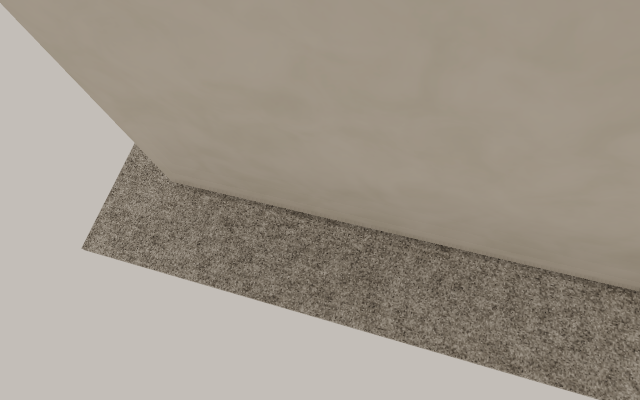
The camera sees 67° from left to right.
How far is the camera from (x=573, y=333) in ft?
9.041

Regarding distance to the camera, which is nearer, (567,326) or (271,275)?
(567,326)

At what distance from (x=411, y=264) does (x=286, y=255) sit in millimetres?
818

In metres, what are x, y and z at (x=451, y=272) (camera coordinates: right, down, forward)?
(0.818, 0.451, 2.999)

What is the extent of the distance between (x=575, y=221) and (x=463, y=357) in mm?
1036

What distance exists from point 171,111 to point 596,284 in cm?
260.6

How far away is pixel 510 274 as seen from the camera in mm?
2942

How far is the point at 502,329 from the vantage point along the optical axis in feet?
9.254

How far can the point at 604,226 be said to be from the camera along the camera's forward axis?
2218mm

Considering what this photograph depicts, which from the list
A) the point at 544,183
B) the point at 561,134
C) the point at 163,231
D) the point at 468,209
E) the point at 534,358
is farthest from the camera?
the point at 163,231

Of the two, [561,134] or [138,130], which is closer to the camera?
[561,134]

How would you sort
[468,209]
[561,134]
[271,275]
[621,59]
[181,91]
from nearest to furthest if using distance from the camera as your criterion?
[621,59] < [561,134] < [181,91] < [468,209] < [271,275]

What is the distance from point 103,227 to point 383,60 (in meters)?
2.673

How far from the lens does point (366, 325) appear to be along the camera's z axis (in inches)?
115.92

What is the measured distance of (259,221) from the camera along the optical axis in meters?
3.337

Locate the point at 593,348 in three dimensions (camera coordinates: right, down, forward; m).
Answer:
(1.537, 0.834, 2.709)

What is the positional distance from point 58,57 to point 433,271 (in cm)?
237.7

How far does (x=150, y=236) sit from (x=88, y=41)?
1632 mm

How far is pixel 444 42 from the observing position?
147.3 centimetres

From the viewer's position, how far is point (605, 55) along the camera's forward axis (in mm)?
1335

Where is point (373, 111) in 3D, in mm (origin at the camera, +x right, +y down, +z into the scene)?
(214, -354, 1931)

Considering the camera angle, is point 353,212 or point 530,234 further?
point 353,212

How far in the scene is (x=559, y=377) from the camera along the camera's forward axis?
105.33 inches
